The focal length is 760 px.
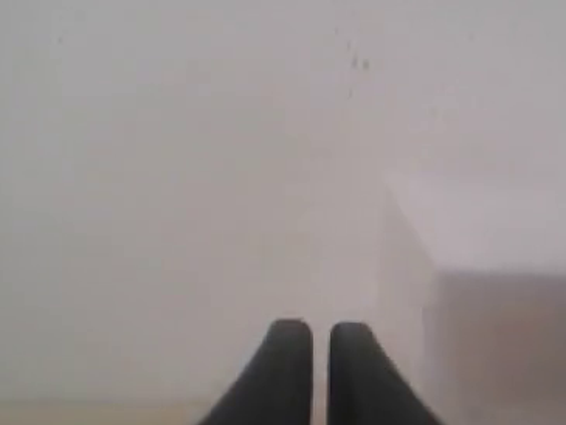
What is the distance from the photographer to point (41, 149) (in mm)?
503

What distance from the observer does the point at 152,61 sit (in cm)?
48.8

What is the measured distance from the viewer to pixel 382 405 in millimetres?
92

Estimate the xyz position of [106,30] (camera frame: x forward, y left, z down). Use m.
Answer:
(0.487, 0.110, -0.114)

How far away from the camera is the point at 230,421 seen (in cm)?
8.6

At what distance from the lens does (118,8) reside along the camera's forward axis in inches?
19.06

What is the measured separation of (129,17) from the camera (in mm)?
485

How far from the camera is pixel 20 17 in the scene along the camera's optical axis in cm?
48.9

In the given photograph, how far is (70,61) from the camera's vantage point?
492 millimetres

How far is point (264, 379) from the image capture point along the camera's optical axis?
98mm
